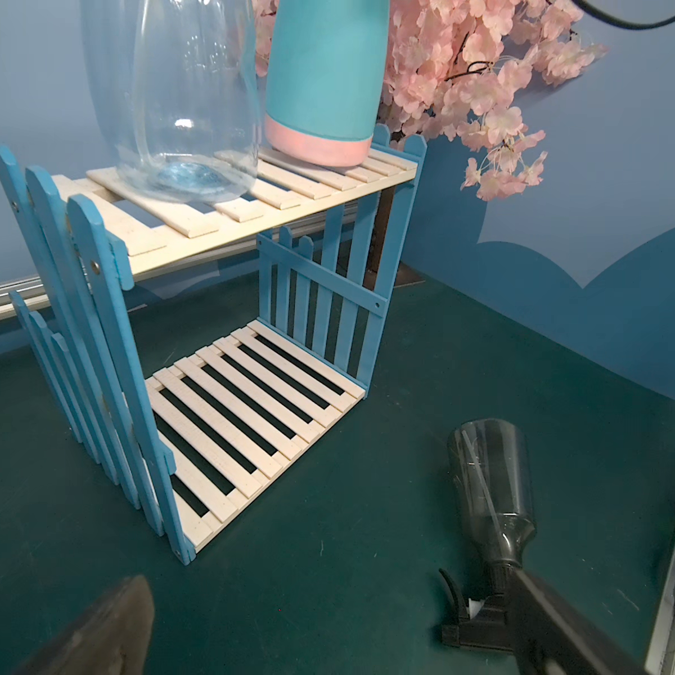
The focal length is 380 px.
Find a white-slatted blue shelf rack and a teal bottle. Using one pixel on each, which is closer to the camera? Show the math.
White-slatted blue shelf rack: pixel (247, 401), depth: about 45.2 cm
Teal bottle: pixel (329, 38), depth: about 22.6 cm
Depths: 22.6 < 45.2
Closer: teal bottle
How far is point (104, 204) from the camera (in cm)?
18.5
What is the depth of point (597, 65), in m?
0.54
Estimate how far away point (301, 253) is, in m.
0.47
